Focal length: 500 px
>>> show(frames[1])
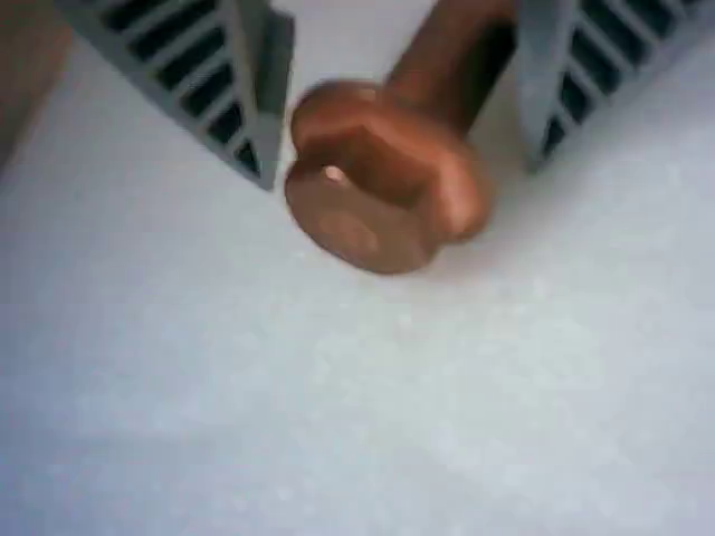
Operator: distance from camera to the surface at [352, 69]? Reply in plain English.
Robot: Along the camera's viewing axis, the surface at [352, 69] is 117mm out.
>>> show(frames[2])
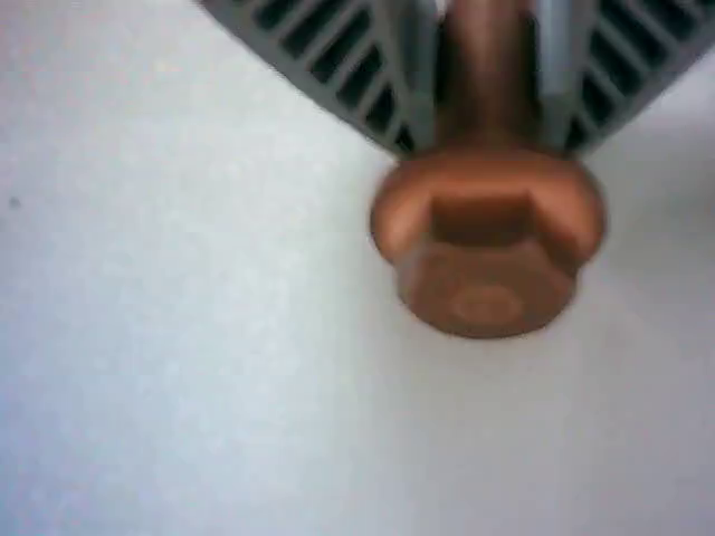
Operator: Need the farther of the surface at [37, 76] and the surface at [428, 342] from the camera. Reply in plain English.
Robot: Of the surface at [37, 76] and the surface at [428, 342], the one sitting further away is the surface at [428, 342].
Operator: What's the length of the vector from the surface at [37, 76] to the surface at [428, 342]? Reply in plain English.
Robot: The straight-line distance between the surface at [37, 76] and the surface at [428, 342] is 114mm.
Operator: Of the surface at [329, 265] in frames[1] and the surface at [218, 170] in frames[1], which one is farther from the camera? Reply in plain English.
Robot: Comparing the surface at [218, 170] in frames[1] with the surface at [329, 265] in frames[1], the object at greater depth is the surface at [329, 265] in frames[1].
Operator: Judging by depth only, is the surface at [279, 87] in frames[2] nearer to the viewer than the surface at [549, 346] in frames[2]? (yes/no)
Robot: Yes
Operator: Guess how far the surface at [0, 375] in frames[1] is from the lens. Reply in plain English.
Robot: From the lens, the surface at [0, 375] in frames[1] is about 122mm away.
